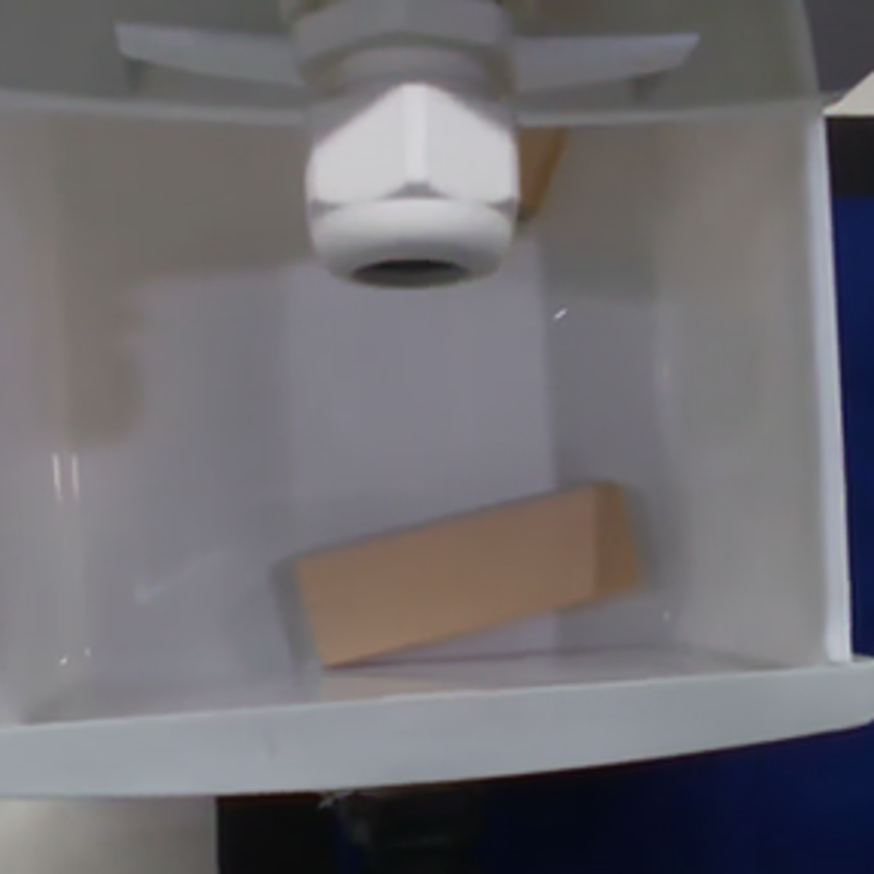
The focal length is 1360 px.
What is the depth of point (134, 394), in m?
0.321
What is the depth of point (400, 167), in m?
0.164
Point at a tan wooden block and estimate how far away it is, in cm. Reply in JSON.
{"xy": [470, 576], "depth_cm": 31.8}
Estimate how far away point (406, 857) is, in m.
0.258
